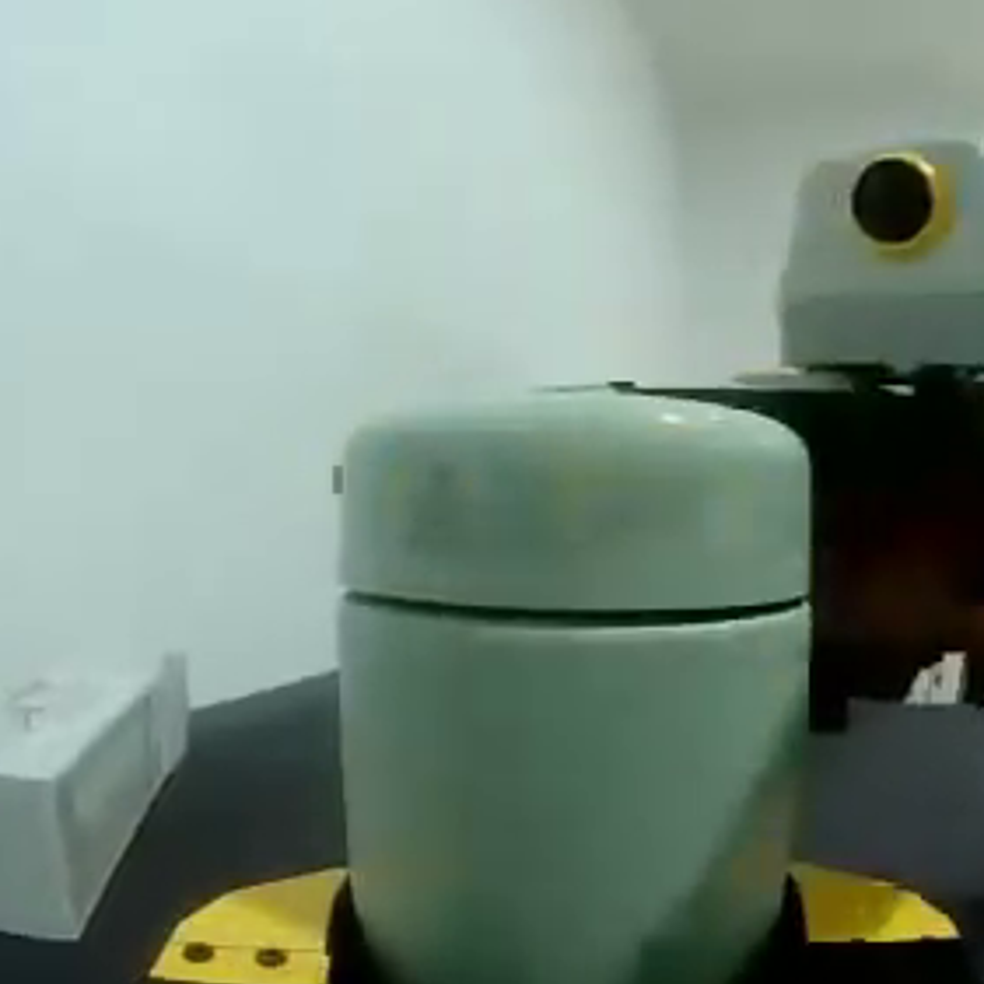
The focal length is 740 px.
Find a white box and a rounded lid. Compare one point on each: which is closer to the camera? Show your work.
White box: pixel (26, 810), depth ≈ 19.4 cm
Rounded lid: pixel (555, 499), depth ≈ 6.8 cm
Depths: 6.8 < 19.4
Answer: rounded lid
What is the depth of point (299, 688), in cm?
64.1
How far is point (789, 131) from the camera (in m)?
2.154
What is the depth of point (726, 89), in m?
2.116
